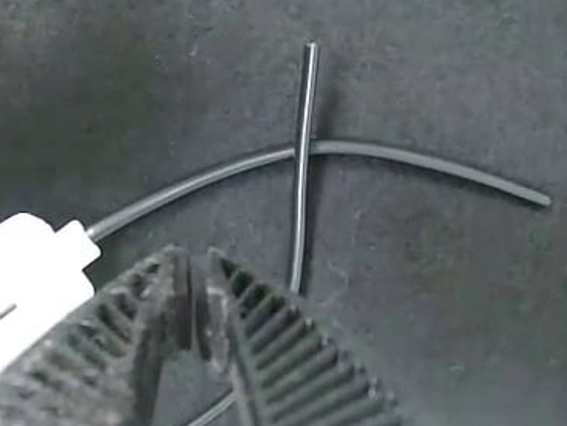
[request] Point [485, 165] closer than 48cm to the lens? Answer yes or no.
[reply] yes
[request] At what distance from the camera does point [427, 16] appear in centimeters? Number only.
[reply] 19.6
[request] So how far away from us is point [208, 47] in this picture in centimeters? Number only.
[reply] 19.5
